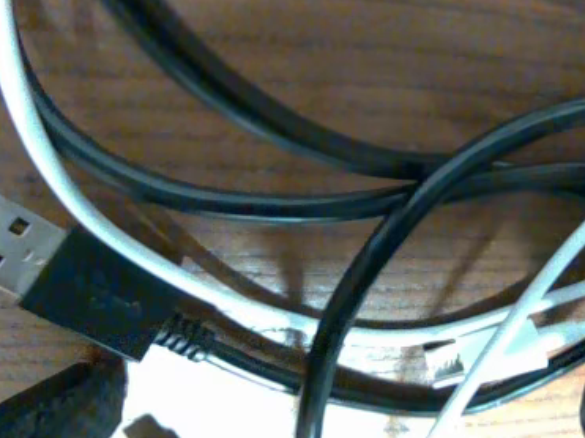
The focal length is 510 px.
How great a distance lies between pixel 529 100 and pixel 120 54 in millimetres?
72

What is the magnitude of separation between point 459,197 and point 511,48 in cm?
2.9

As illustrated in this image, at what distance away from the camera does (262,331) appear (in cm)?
10.0

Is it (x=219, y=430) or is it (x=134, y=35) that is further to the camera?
(x=219, y=430)

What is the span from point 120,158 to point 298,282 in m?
0.04

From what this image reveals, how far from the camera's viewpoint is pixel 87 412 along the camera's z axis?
91 millimetres

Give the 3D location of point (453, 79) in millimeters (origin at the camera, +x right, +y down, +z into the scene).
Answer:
(29, -25, 90)

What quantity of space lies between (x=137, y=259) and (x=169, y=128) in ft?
0.08

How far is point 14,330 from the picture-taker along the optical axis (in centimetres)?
9.6

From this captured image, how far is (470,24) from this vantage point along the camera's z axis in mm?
87

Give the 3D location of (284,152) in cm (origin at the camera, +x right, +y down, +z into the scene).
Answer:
(-0.1, -1.2, 9.1)

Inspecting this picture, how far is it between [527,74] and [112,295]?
8.5cm

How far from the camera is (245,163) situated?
9.1 centimetres

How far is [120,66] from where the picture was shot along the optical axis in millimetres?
85

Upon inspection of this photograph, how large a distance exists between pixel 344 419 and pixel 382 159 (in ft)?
0.18

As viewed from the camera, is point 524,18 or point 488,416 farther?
point 488,416

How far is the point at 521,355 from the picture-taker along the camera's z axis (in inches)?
4.09

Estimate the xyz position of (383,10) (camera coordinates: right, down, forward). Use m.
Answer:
(0.016, -0.036, 0.085)

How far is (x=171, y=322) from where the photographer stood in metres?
0.10

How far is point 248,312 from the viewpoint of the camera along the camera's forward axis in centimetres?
9.7
